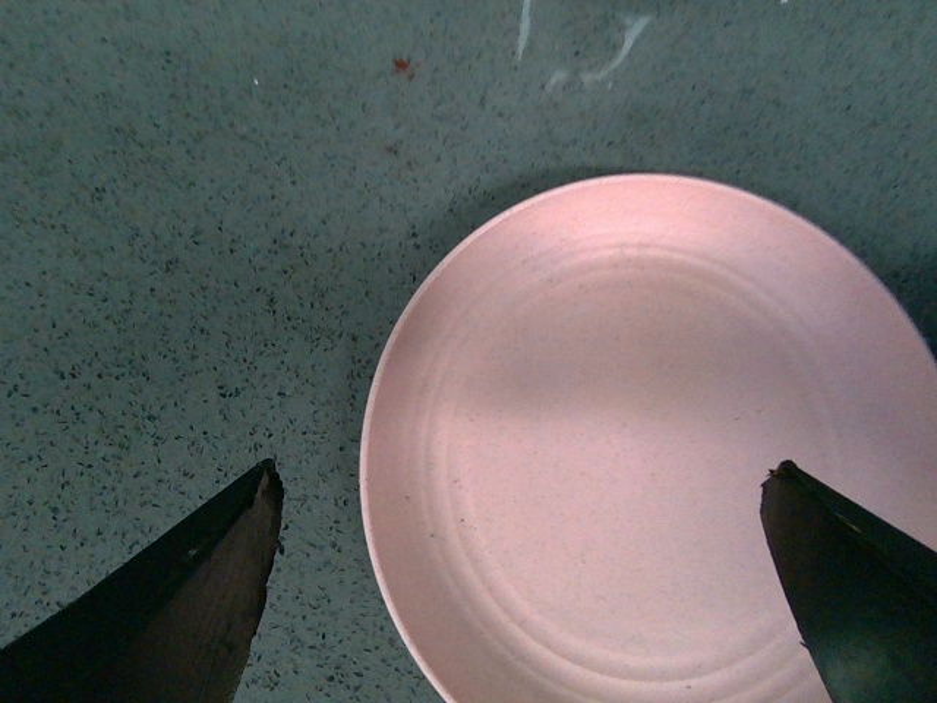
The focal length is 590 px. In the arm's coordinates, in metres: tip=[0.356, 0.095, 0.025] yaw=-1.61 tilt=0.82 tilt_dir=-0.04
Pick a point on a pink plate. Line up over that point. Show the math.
Pink plate: at (596, 380)
Where the gripper would land: (483, 514)
Error right in the image ≈ 0.045 m
Error up in the image ≈ 0.054 m
Image right, in the arm's axes = (cos(yaw), sin(yaw)) = (cos(-1.61), sin(-1.61)) = (-0.039, -0.999)
Image up, in the arm's axes = (-sin(yaw), cos(yaw)) = (0.999, -0.039)
Move = error right × image right + error up × image up = 0.045 × (-0.039, -0.999) + 0.054 × (0.999, -0.039) = (0.052, -0.047) m
Target = tip + move = (0.356, 0.095) + (0.052, -0.047) = (0.408, 0.048) m
Distance to move = √(0.052² + (-0.047)²) = 0.070 m
Already lined up (within 0.02 m)? 0.070 ≥ 0.02, so no
